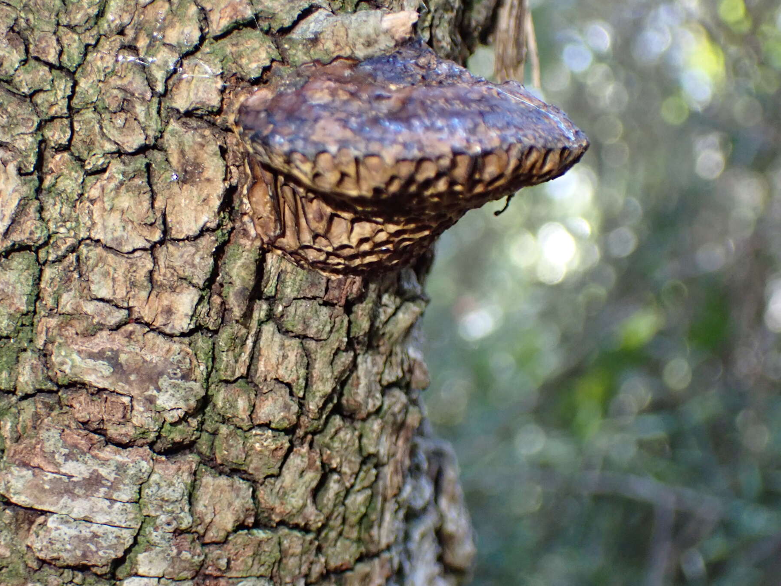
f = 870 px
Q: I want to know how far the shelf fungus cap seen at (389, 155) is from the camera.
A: 7.3 inches
